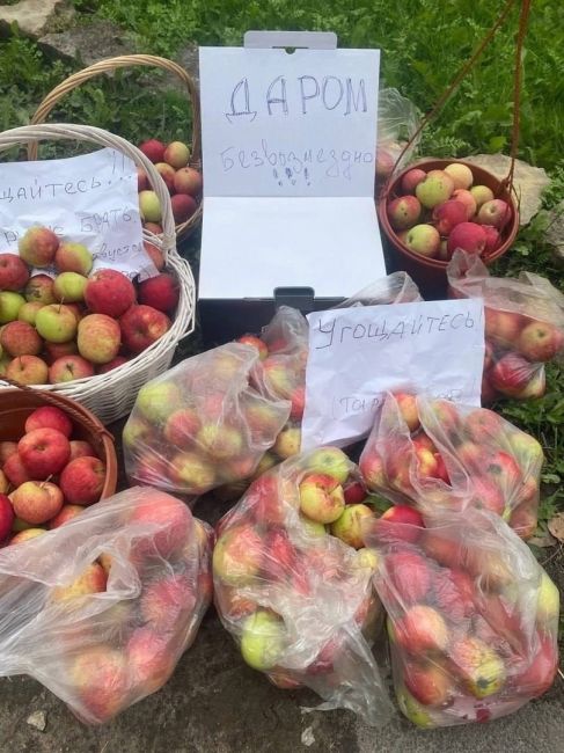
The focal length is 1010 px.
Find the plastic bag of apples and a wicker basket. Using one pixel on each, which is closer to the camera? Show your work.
Plastic bag of apples: pixel (304, 582), depth ≈ 121.1 cm
Wicker basket: pixel (127, 64), depth ≈ 148.8 cm
Compare the depths: 121.1 < 148.8
Answer: plastic bag of apples
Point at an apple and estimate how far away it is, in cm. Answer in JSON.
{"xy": [99, 338], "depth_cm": 141.3}
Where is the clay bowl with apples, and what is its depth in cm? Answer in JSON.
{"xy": [445, 218], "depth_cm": 160.1}
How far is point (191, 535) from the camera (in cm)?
125.0
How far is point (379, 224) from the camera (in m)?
1.668
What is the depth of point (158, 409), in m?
1.321
